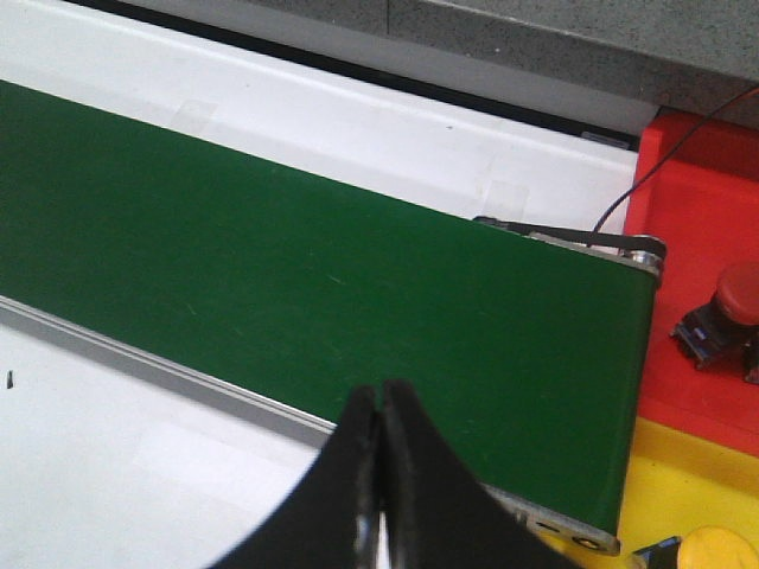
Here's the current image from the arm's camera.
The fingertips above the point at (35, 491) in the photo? Yes
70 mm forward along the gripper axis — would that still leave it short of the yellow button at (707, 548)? Yes
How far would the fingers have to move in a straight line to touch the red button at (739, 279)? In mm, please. 291 mm
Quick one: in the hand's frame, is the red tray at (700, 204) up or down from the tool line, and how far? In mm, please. Down 38 mm
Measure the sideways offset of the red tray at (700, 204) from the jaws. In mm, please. Right 240 mm
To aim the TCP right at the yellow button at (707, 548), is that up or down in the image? Down
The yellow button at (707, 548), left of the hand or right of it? Right
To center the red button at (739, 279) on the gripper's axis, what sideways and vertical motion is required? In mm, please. Right 197 mm; down 48 mm
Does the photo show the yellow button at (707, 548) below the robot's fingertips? Yes
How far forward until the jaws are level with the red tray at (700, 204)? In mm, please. 339 mm
